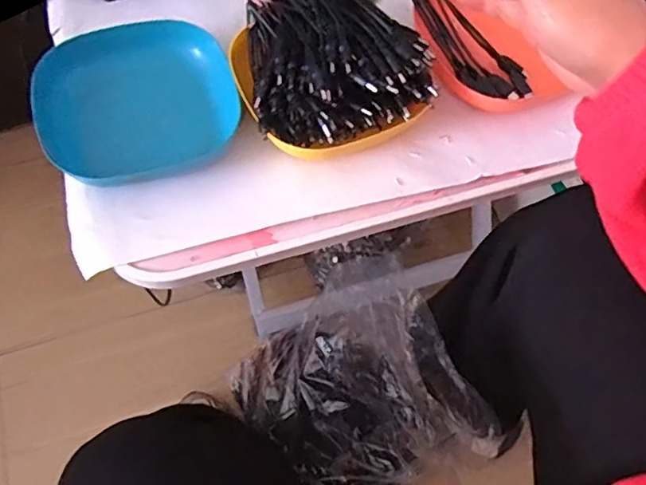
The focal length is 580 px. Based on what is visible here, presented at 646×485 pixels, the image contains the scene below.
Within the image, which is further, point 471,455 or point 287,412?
point 471,455

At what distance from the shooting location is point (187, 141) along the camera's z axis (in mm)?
420

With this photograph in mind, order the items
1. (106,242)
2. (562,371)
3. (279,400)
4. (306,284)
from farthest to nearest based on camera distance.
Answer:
(306,284) → (279,400) → (562,371) → (106,242)

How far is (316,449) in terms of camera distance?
68.1 cm

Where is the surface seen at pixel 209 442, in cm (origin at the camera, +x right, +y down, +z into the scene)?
(-8.6, 15.1, 43.6)

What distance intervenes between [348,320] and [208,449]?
261 millimetres

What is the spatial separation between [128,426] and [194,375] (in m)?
0.535

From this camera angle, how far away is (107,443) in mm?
388

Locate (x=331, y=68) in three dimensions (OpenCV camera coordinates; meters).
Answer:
(0.006, -0.114, 0.376)

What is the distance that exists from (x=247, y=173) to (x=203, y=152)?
36 millimetres

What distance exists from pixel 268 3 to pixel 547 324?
31.8 cm

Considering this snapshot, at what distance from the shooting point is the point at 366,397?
24.01 inches

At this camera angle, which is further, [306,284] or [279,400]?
[306,284]

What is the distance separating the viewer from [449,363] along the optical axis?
66.6 cm

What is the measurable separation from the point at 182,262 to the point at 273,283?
487mm

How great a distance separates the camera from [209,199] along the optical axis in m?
0.402

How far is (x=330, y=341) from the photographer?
66.1cm

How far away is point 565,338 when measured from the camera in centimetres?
43.1

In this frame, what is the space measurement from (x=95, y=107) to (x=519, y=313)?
0.353 metres

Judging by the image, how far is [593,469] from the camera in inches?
16.33

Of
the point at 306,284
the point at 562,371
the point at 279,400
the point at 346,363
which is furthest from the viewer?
the point at 306,284

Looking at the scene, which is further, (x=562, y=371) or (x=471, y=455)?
(x=471, y=455)

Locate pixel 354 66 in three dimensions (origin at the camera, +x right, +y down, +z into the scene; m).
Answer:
(0.020, -0.115, 0.378)
